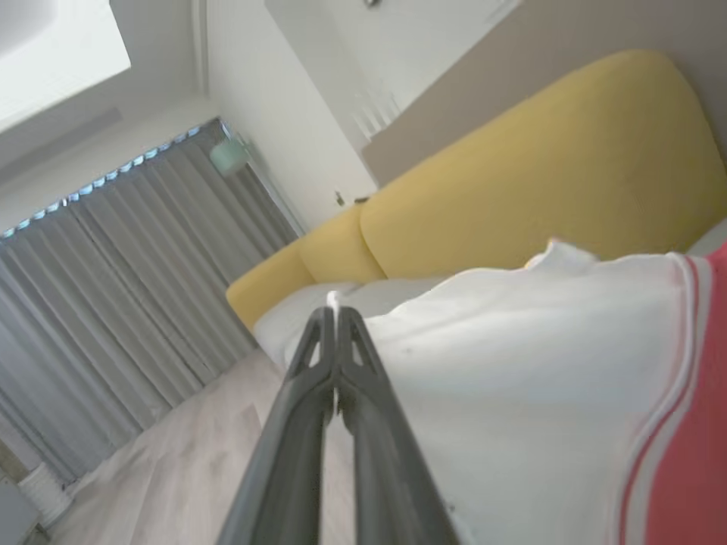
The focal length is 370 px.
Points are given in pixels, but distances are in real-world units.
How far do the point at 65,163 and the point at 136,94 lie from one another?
2.851 feet

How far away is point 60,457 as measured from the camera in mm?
2842

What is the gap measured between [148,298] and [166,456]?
5.095ft

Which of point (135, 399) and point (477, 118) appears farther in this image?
point (135, 399)

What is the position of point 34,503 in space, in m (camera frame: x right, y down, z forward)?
(-2.143, 1.511, 2.082)

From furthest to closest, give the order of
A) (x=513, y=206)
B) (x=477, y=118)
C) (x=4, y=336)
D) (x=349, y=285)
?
(x=4, y=336) → (x=349, y=285) → (x=477, y=118) → (x=513, y=206)

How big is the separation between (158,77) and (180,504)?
3024 millimetres

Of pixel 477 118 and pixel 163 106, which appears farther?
pixel 163 106

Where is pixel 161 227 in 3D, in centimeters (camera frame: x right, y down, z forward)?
(-185.4, -41.8, 325.7)

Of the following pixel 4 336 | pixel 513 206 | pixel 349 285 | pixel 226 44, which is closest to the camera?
pixel 513 206

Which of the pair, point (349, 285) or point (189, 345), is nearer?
point (349, 285)

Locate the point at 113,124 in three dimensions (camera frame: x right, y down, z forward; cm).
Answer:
(-212.6, -126.7, 297.9)

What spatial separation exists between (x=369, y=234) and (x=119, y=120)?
2745 mm

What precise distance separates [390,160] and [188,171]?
8.063ft

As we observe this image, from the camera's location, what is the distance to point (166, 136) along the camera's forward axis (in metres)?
3.244

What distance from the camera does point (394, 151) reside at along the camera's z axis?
165.1cm

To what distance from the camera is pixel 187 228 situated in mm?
3341

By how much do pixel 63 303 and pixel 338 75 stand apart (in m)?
2.959

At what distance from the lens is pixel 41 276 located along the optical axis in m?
2.882

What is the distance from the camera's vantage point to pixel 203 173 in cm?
341.9

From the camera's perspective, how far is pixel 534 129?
0.767 metres

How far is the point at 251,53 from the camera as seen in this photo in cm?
217.8

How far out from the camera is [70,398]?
9.545 ft
